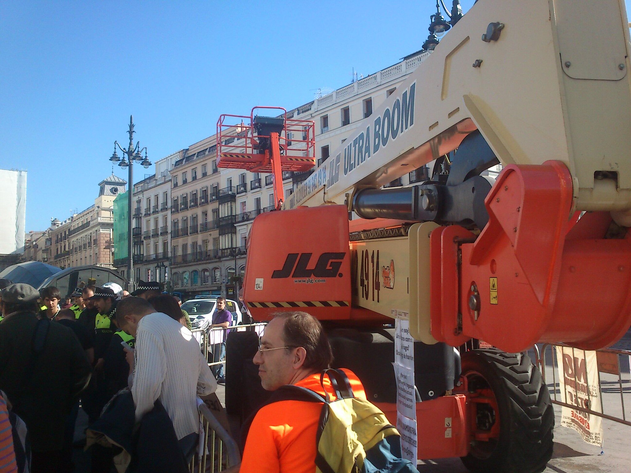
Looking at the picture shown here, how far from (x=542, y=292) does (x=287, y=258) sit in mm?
2674

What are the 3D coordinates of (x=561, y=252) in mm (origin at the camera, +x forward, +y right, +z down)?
(1964, 959, 63)

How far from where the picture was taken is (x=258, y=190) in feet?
154

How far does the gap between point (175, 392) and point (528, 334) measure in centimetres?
219

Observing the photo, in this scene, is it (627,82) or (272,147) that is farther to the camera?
(272,147)

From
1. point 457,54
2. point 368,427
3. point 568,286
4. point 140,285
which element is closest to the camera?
point 368,427

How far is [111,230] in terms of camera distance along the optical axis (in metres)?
73.0

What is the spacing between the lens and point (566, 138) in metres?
2.00

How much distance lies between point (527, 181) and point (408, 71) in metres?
30.0

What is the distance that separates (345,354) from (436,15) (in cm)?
558

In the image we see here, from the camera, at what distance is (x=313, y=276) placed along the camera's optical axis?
428cm

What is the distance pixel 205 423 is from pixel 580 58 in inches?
122

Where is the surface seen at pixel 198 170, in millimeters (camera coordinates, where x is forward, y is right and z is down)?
(56688, -13213, -7448)

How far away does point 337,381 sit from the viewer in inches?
75.5

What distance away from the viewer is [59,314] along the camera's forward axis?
246 inches

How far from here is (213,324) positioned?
11.7 metres

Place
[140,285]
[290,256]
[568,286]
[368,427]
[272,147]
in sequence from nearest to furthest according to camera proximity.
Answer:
[368,427], [568,286], [290,256], [140,285], [272,147]

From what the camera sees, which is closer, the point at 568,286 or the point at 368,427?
the point at 368,427

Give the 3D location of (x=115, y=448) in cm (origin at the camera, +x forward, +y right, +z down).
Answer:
(287, -114, 121)

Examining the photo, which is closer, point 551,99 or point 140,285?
point 551,99

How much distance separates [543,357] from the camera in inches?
257

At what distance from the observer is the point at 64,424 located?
12.8ft

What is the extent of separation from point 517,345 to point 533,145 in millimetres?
862
